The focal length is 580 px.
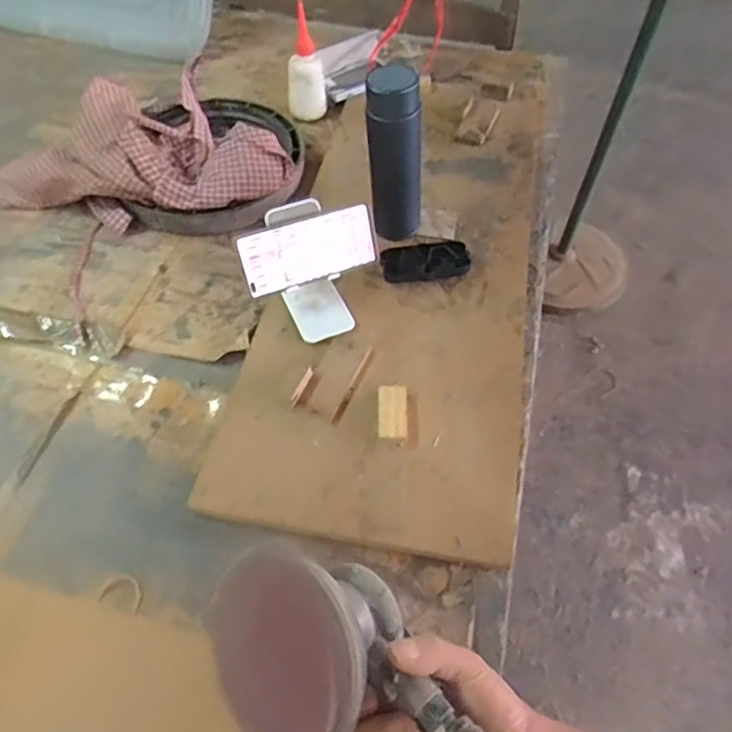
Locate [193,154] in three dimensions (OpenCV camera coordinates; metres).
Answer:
(-0.253, -0.311, 0.852)

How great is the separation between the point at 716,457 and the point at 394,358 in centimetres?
125.8

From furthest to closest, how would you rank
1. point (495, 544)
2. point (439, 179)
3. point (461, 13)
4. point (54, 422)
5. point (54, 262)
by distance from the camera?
1. point (461, 13)
2. point (439, 179)
3. point (54, 262)
4. point (54, 422)
5. point (495, 544)

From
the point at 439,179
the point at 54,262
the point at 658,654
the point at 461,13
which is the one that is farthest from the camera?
the point at 658,654

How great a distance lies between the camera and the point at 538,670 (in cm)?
133.3

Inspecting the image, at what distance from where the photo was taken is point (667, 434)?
1570mm

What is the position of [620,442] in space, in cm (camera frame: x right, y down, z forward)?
(68.3, 20.5, 156.0)

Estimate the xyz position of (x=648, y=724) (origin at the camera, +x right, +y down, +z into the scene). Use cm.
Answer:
(61.3, 78.0, 126.1)

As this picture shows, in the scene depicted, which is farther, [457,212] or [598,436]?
[598,436]

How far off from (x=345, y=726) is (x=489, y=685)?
0.099m

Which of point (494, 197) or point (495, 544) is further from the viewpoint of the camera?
point (494, 197)

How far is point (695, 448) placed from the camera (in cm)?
154.3

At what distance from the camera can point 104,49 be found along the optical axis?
3.673ft

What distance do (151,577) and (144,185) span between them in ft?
1.664

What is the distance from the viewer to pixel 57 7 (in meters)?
1.138

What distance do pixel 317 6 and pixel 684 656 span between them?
1.583 metres

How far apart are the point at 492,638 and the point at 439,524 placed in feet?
0.355

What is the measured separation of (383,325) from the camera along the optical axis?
0.694 m

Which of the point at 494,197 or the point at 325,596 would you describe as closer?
the point at 325,596

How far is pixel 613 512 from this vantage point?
1.517 metres

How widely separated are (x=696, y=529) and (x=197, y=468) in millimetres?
1283

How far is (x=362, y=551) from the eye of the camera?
0.557 meters

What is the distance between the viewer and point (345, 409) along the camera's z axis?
24.65 inches
